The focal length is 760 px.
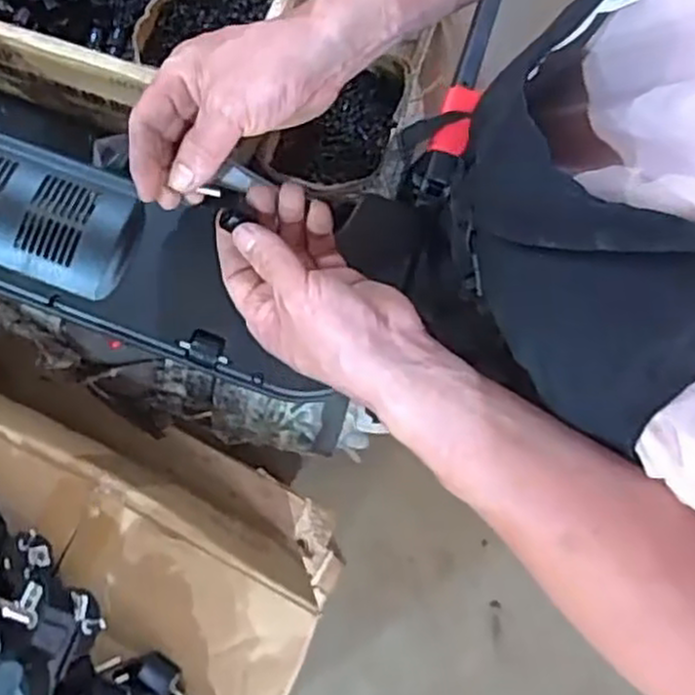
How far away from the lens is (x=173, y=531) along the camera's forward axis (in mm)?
522

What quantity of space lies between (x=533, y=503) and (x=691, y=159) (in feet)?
0.690

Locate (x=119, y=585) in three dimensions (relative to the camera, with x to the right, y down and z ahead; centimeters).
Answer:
(-15.4, 15.6, 52.6)

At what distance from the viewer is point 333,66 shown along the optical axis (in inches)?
17.50

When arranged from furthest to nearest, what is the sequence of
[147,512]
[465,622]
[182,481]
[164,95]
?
1. [465,622]
2. [182,481]
3. [147,512]
4. [164,95]

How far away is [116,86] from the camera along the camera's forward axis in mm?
636

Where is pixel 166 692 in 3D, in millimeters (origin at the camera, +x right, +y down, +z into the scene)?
(-113, 206, 495)

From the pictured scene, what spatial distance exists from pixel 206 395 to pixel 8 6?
0.482 m

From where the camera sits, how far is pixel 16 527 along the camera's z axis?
522mm

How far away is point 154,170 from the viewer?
452mm

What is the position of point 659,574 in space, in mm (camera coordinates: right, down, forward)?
(149, 107, 429)

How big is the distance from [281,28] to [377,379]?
216mm

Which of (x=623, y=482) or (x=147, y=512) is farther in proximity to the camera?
(x=147, y=512)

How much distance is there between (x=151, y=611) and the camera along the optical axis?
526 mm

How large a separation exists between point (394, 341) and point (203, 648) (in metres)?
0.235

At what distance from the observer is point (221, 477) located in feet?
2.532

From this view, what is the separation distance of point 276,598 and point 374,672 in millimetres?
1053

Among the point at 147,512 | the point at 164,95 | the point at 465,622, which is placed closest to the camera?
the point at 164,95

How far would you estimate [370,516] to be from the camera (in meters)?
1.533

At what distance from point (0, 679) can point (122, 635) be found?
0.167 metres

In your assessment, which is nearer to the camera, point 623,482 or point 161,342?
point 623,482

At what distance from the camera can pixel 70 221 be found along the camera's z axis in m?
0.534

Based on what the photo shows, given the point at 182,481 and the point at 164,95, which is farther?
the point at 182,481
